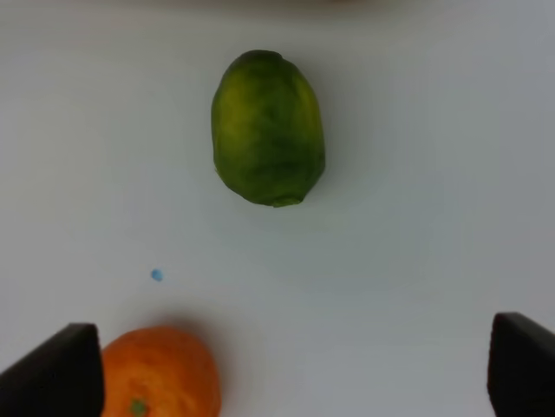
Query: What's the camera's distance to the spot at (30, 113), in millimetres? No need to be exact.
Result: 330 mm.
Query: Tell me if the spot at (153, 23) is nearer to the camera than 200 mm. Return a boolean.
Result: False
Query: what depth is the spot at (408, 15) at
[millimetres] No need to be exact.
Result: 315 mm.
